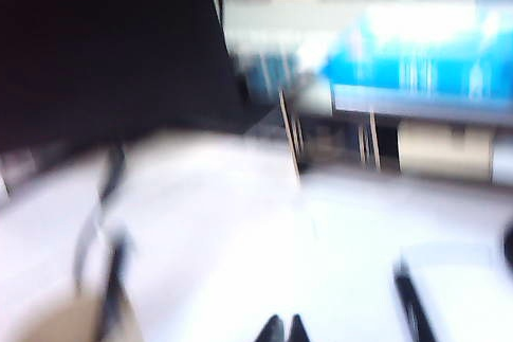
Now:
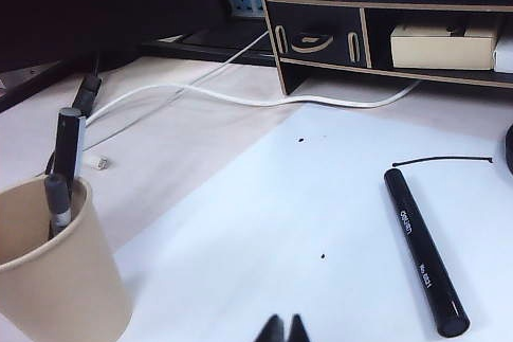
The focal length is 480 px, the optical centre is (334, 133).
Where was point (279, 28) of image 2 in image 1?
[296, 122]
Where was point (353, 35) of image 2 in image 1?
[363, 132]
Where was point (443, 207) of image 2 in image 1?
[447, 303]
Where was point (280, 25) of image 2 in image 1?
[296, 120]
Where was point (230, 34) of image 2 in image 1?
[245, 114]
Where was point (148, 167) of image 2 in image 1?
[171, 251]
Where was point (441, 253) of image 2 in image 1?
out of view
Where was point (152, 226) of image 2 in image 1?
[176, 312]
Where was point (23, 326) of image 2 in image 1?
out of view
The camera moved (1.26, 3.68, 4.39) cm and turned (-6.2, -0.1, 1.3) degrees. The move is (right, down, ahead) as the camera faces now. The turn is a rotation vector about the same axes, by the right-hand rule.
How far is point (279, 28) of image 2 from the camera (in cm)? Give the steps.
In image 1: (296, 122)
Lens distortion: small
Corrected for the turn = (296, 122) rotated by (6.2, 0.1, -1.3) degrees = (296, 71)
Shift in y = 71 - 28 = 43 px
Pixels from centre = 71 - 133 = -62 px
Depth = (focal length · move down - pixels from centre · move ahead) / shift = (480 · 3.68 - (-62) · 4.39) / 43 = (1766.4 - (-272.18)) / 43 = 2038.58 / 43 = 47.4 cm
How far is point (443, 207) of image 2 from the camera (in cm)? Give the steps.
In image 1: (447, 303)
Lens distortion: small
Corrected for the turn = (447, 303) rotated by (6.2, 0.1, -1.3) degrees = (447, 244)
Shift in y = 244 - 207 = 37 px
Pixels from centre = 244 - 133 = 111 px
Depth = (focal length · move down - pixels from centre · move ahead) / shift = (480 · 3.68 - 111 · 4.39) / 37 = (1766.4 - 487.29) / 37 = 1279.11 / 37 = 34.6 cm
